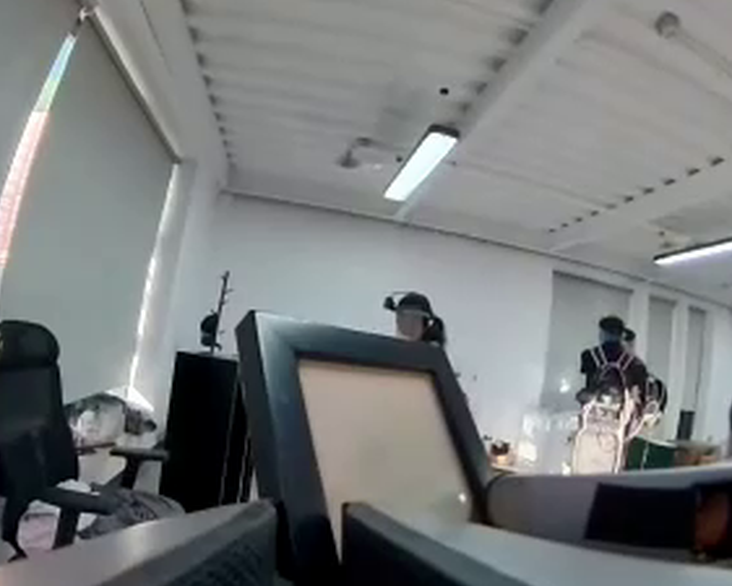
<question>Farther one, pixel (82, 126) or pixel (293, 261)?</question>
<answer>pixel (293, 261)</answer>
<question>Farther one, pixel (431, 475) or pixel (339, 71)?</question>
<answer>pixel (339, 71)</answer>
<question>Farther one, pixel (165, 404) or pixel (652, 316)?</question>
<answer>pixel (652, 316)</answer>
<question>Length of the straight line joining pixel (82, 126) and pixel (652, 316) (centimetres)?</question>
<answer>701 cm</answer>
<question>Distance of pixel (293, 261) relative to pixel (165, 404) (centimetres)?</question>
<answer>209 cm</answer>
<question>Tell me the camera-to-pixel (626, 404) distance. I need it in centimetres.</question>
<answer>263 cm</answer>
